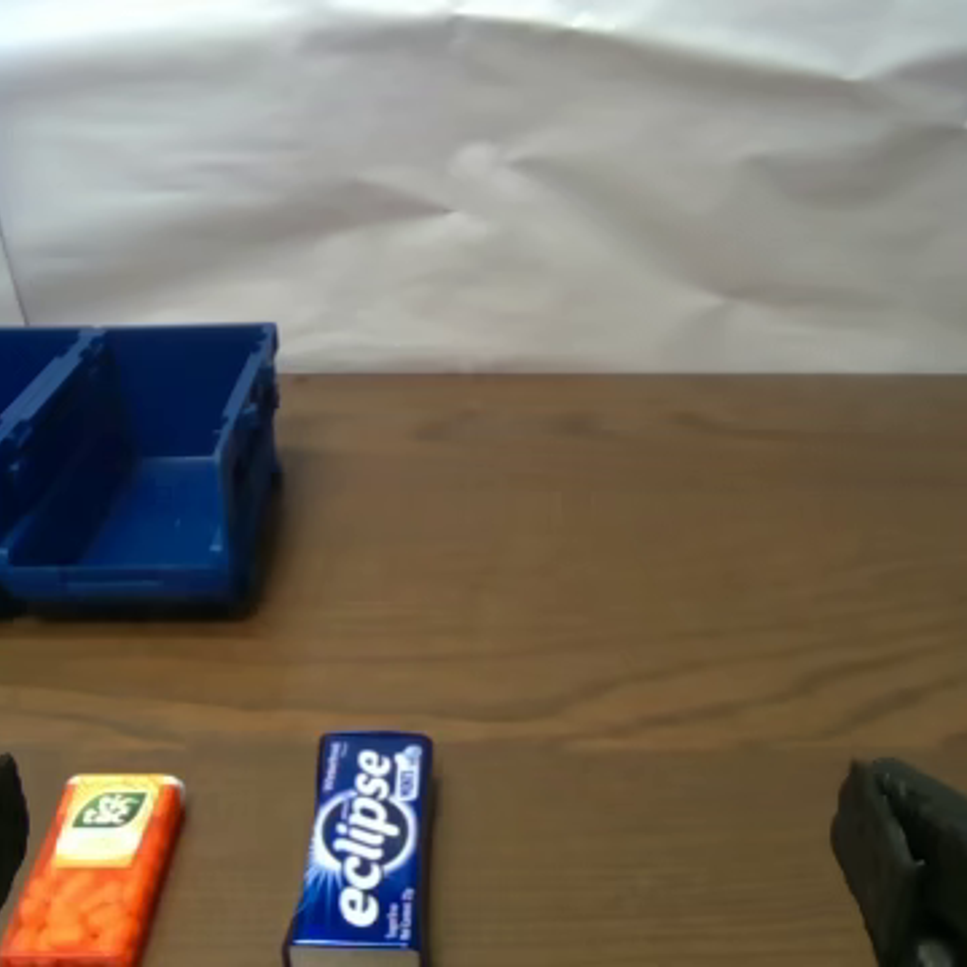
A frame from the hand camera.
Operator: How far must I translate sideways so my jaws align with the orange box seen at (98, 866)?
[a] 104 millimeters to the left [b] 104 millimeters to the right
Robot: [a]
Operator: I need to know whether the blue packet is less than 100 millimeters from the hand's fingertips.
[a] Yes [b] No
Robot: [b]
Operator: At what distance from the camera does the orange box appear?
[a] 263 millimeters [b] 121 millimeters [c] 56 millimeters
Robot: [a]
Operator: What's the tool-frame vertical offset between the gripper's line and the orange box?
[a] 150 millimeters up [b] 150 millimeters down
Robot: [b]
